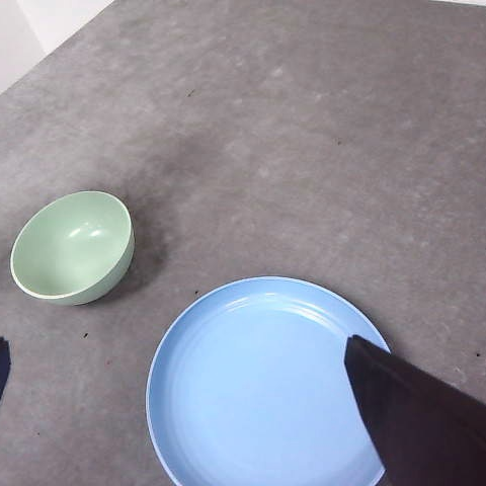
With respect to the fingers, the green bowl at (73, 250) is located on the left.
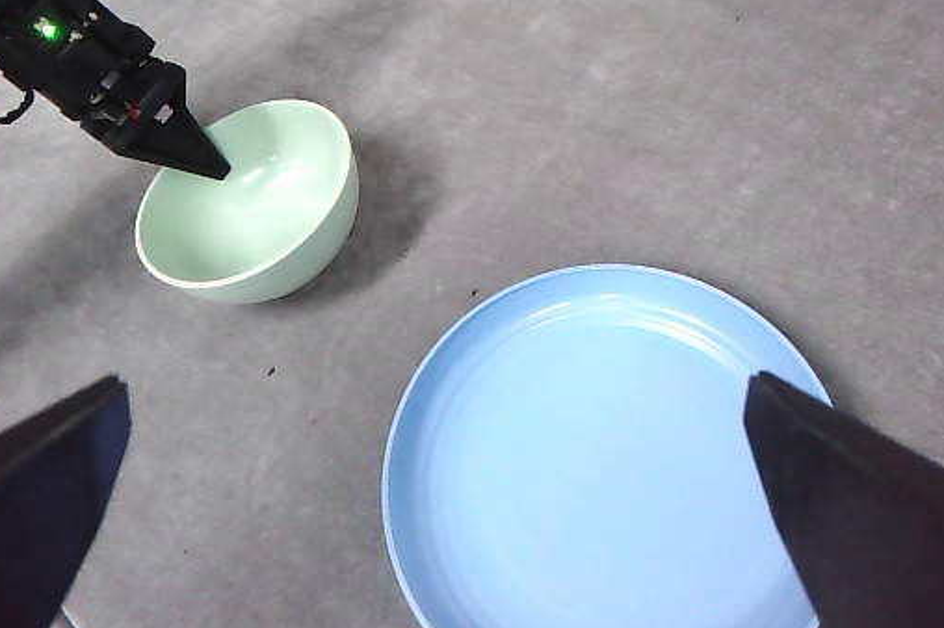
With respect to the fingers, the green bowl at (242, 238) is located on the left.
